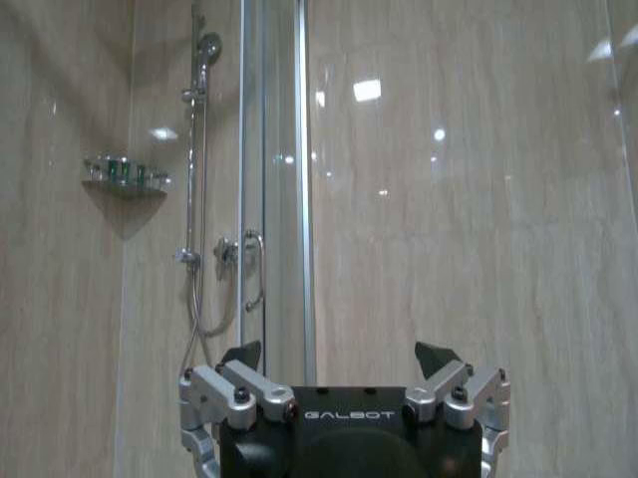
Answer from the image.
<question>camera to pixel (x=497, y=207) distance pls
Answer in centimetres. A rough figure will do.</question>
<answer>Approximately 115 cm.</answer>
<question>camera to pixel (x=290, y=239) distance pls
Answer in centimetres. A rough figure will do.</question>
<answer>Approximately 126 cm.</answer>
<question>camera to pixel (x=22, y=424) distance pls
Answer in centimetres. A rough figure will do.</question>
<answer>Approximately 103 cm.</answer>
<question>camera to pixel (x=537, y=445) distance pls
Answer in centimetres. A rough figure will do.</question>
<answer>Approximately 103 cm.</answer>
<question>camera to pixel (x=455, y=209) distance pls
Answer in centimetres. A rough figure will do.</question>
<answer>Approximately 118 cm.</answer>
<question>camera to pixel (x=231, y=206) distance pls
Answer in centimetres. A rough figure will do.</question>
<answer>Approximately 136 cm.</answer>
